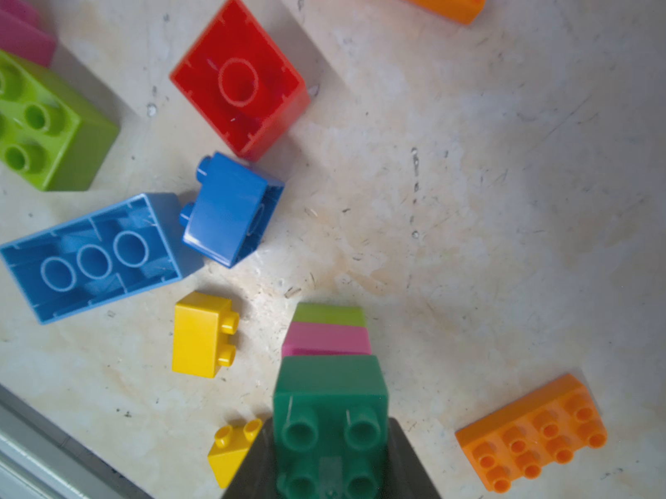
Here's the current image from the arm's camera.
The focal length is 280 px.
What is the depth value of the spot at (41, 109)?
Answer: About 3.8 inches
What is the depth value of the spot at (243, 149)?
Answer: About 3.9 inches
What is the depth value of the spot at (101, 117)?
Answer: About 4.5 inches
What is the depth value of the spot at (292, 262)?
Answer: About 5.0 inches
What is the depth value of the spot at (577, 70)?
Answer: About 4.3 inches
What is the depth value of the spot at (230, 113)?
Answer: About 4.1 inches
